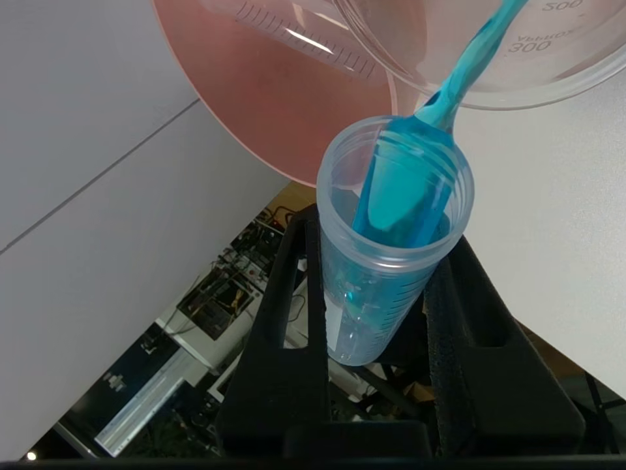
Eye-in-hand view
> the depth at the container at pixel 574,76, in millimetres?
It's roughly 85 mm from the lens.
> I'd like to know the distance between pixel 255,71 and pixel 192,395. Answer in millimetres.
Somewhere around 2947 mm.
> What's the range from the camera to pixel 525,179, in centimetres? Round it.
Estimated at 25 cm.
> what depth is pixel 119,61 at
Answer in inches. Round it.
Around 12 in.
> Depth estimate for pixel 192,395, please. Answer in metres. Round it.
Depth: 2.86 m.
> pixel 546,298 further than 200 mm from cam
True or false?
True
